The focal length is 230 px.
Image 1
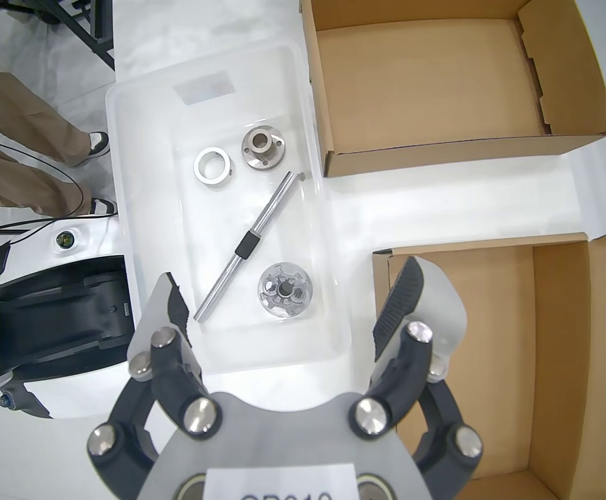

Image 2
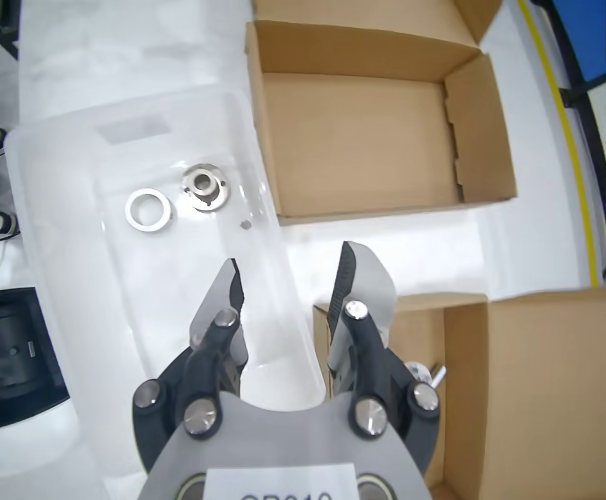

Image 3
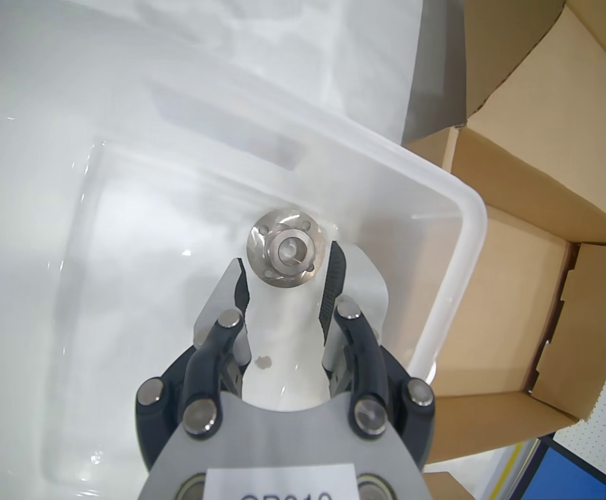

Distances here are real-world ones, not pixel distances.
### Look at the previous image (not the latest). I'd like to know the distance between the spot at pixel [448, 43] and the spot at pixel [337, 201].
27 cm

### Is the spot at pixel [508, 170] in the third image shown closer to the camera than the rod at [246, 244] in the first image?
yep

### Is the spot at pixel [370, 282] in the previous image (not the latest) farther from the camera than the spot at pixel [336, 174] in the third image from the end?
nope

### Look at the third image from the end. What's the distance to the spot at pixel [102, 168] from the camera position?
101 cm

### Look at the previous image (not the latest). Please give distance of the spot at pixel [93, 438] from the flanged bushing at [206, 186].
32 cm

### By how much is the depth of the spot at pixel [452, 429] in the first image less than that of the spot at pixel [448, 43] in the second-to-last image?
21 cm

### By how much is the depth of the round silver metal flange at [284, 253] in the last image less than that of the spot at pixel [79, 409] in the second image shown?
9 cm

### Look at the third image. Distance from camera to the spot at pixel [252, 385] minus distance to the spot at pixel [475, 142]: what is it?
6 cm

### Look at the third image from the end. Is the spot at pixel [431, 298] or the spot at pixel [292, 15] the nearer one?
the spot at pixel [431, 298]

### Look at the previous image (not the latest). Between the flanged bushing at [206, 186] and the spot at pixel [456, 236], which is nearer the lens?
the flanged bushing at [206, 186]

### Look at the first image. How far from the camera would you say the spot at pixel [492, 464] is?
26 cm

